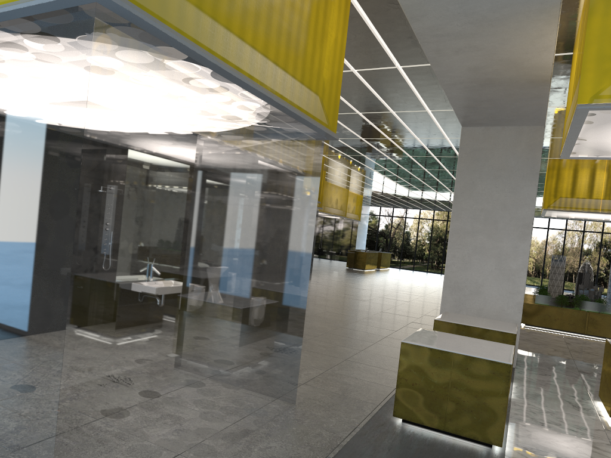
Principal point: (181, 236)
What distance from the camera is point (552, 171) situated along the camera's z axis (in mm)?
17405

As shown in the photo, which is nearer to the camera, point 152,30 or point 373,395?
point 152,30

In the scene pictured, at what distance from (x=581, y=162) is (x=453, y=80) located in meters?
11.9

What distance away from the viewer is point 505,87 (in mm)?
8826

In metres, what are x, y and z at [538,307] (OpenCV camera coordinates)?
(12.46, 2.47, 17.79)

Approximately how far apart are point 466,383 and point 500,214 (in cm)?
658

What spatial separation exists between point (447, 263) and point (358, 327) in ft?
10.5

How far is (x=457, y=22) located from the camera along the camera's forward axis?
6512 mm

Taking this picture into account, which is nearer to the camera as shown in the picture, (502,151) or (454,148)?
(502,151)

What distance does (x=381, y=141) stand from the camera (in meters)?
17.5

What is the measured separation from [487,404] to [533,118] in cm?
715

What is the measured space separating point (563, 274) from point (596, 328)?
2.95 metres

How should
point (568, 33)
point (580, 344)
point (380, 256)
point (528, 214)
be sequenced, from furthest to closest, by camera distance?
1. point (380, 256)
2. point (580, 344)
3. point (528, 214)
4. point (568, 33)

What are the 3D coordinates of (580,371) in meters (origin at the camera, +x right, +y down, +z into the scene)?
(9.09, 3.07, 11.63)

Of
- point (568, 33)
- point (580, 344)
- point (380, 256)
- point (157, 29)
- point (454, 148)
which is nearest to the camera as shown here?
point (157, 29)

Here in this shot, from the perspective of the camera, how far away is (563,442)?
696 centimetres

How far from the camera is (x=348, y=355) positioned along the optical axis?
35.5 ft

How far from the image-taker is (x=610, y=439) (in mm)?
7297

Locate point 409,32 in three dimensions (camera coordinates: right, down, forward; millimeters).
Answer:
(3705, -3312, 8252)

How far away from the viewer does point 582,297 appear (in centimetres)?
1770

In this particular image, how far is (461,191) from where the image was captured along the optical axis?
39.3ft

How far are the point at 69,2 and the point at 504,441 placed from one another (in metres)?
7.42

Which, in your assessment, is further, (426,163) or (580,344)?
(426,163)
